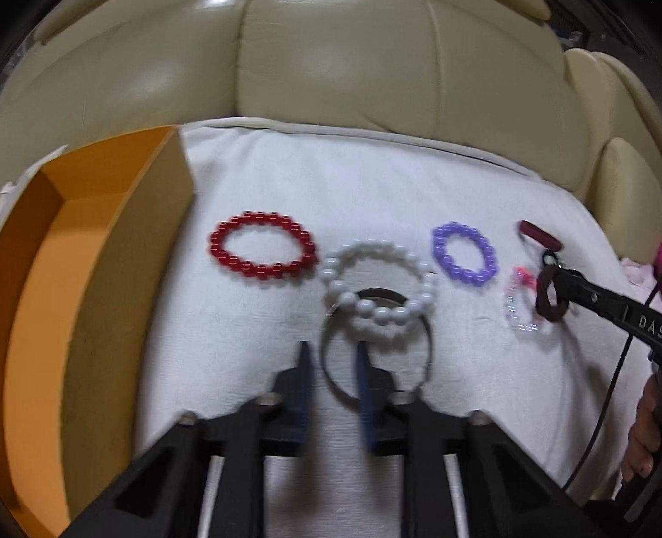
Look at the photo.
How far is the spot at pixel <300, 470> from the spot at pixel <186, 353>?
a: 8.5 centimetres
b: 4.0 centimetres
a
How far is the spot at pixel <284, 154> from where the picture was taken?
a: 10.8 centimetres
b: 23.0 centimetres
b
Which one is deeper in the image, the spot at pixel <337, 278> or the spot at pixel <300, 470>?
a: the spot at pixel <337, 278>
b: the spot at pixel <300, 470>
a
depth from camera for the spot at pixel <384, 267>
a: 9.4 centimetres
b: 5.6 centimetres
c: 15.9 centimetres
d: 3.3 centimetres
c
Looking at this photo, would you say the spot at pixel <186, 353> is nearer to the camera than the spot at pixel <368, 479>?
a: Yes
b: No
b
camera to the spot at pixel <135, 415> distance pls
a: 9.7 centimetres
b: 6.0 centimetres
a
